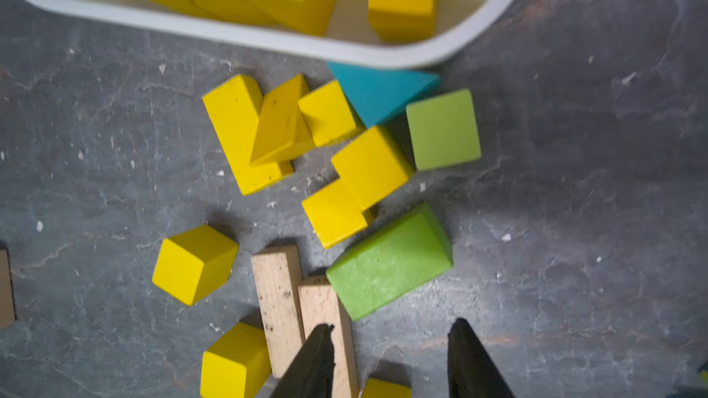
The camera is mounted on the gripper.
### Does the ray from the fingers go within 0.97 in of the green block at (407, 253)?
Yep.

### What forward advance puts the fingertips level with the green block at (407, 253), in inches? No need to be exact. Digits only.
2

